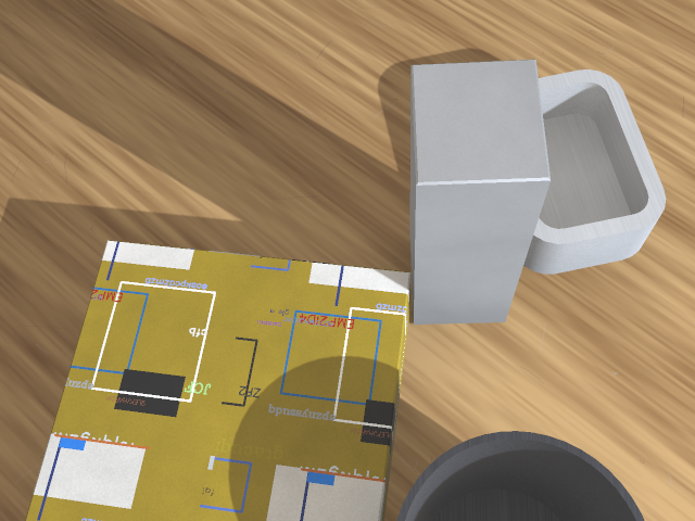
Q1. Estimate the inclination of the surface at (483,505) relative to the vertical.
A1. 90 degrees

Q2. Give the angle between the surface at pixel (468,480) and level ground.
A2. 80 degrees

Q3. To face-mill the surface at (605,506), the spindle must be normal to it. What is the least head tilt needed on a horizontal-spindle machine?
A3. 2 degrees

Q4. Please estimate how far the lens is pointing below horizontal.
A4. 65 degrees

